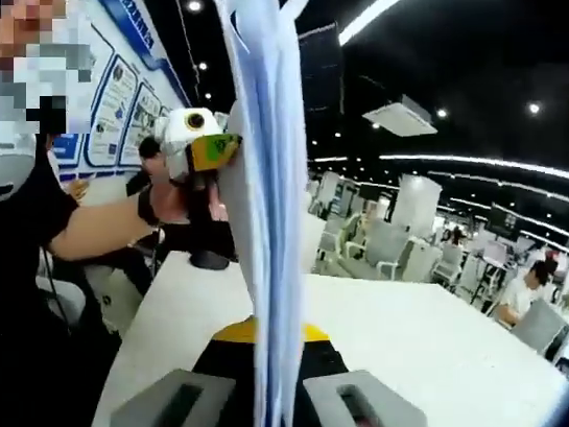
Checking point [341, 248] against the white worktop at [405, 342], the one with less depth is the white worktop at [405, 342].
Point [156, 308] has a depth from the camera of 1.0ft.
From the lens, point [113, 131] is about 5.4ft away.
In the real scene, point [146, 82] and the white worktop at [405, 342] are separated by 10.6ft, point to point.
In the depth comparison of point [146, 82] and point [426, 112], the closer one is point [146, 82].
